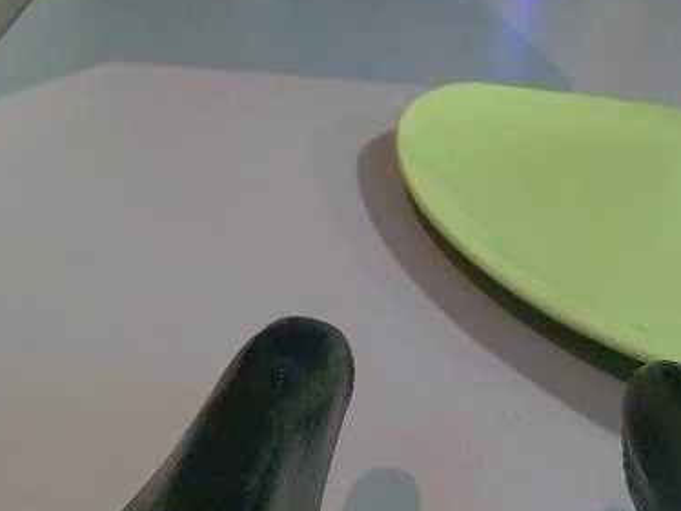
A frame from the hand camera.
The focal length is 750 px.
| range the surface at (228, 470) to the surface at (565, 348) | 14 centimeters. |
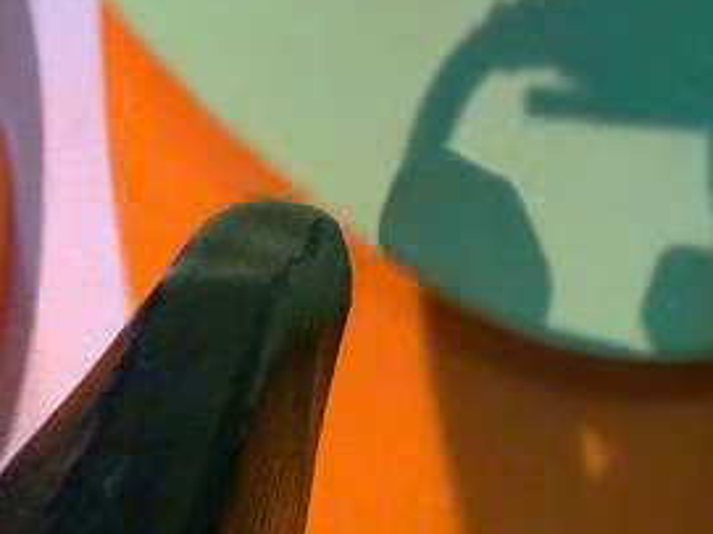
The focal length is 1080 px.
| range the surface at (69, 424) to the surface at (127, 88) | 13 centimeters. |
